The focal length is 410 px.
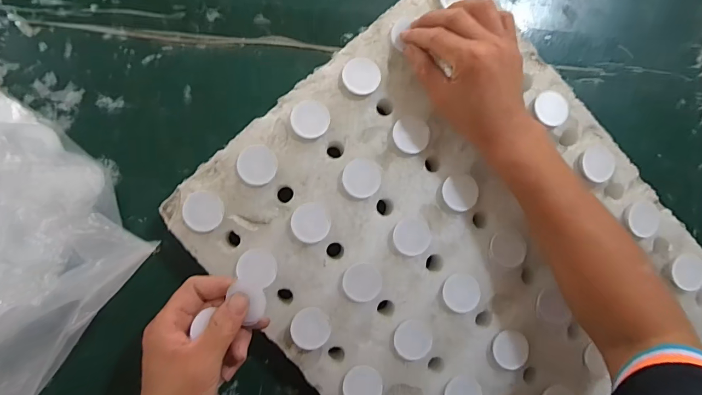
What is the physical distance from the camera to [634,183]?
40.3 centimetres

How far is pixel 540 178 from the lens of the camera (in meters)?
0.33

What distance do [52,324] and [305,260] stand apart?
0.18 meters

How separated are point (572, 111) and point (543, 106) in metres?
0.03

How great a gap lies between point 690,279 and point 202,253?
0.47 m

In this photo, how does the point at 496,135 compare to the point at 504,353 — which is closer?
the point at 496,135

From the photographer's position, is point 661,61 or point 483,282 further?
point 661,61

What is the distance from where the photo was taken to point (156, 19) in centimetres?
39.4

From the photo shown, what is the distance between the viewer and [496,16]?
0.33 metres

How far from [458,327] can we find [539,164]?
0.536ft

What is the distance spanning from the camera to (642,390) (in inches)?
10.44

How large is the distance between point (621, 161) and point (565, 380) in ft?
0.72

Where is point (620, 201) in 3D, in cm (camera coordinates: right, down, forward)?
(26.4, 0.3, 39.7)

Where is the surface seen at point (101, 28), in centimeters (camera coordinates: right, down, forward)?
(-23.9, -16.2, 38.8)

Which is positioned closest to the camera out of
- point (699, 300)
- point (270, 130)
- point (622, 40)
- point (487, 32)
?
point (487, 32)

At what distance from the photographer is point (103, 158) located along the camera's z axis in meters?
0.38

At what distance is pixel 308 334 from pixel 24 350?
19.9cm

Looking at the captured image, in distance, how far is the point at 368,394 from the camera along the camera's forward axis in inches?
14.25

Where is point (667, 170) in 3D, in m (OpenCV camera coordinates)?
(0.350, -0.030, 0.449)

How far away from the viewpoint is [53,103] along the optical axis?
1.245 feet

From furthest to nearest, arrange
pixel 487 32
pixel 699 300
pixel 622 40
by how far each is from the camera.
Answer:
pixel 622 40 → pixel 699 300 → pixel 487 32

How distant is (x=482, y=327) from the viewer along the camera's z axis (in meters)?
0.38

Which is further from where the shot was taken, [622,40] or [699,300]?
[622,40]
